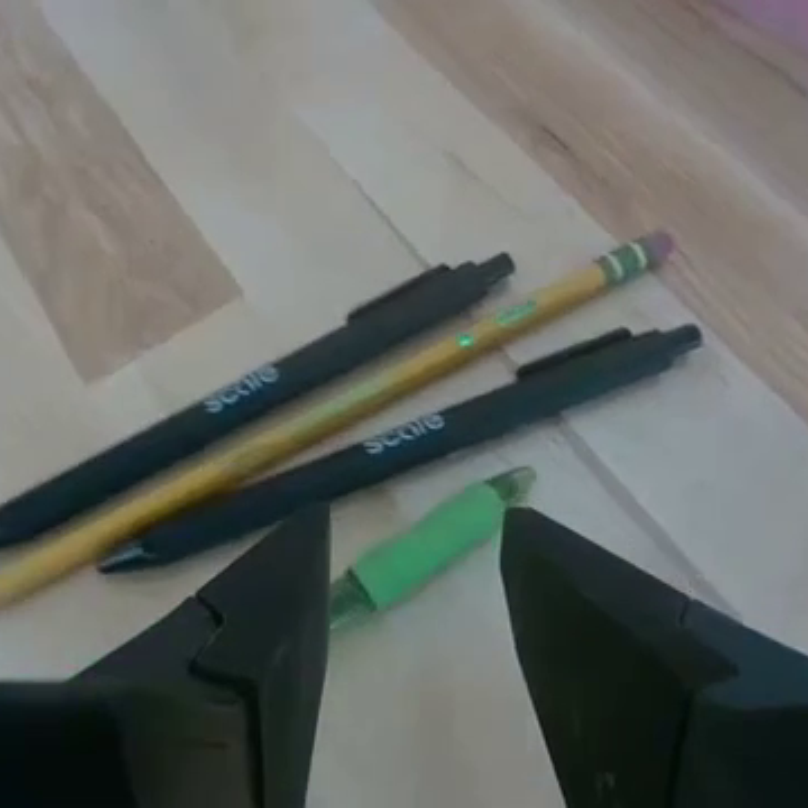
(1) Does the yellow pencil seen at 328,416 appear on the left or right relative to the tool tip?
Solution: Left
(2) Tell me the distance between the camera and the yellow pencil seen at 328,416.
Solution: 17.0 cm
